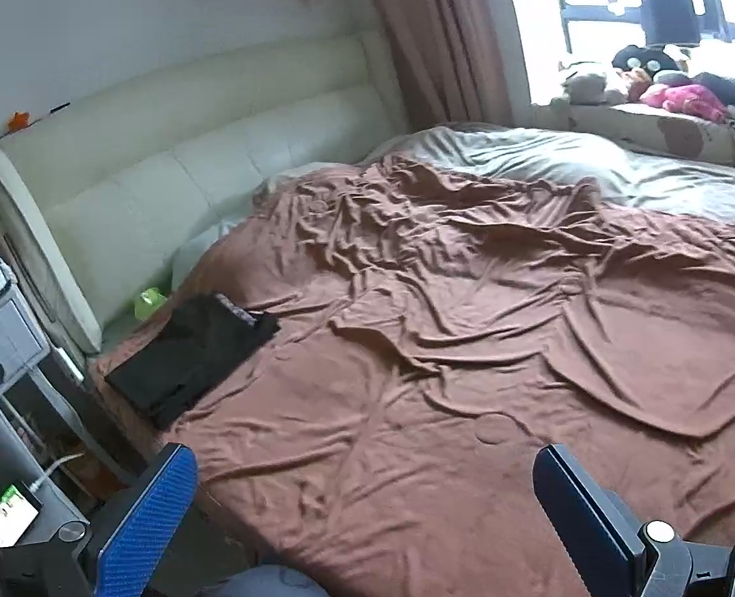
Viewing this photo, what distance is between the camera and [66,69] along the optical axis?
0.818 meters

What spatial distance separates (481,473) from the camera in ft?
1.282

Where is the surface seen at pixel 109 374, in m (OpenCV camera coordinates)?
(-0.508, 0.140, 0.689)

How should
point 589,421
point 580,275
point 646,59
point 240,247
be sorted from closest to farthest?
point 589,421
point 580,275
point 240,247
point 646,59

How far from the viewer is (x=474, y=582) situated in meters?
0.292

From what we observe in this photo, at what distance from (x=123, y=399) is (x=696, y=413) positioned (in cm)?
88.0

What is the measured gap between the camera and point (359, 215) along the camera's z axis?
96.3 centimetres

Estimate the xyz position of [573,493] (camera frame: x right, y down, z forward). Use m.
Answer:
(0.049, 0.045, 0.081)

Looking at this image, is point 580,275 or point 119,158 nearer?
point 580,275

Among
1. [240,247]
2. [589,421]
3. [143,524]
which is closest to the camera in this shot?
[143,524]

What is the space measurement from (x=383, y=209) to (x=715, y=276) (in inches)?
28.56

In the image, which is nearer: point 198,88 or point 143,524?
point 143,524

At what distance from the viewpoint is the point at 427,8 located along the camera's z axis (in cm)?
134.8

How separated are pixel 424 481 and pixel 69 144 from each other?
116.3 cm

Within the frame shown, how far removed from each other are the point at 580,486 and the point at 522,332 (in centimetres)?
51.4

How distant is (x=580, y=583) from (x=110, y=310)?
3.620 feet

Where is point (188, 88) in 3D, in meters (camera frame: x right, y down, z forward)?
(-0.576, -0.696, 1.129)

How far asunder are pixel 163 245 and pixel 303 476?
2.786ft

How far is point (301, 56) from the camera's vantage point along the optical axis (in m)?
1.478

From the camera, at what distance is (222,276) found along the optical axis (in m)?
0.886

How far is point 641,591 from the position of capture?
0.152 ft

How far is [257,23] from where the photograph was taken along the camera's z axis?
131.1cm

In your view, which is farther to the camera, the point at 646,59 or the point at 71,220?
the point at 646,59
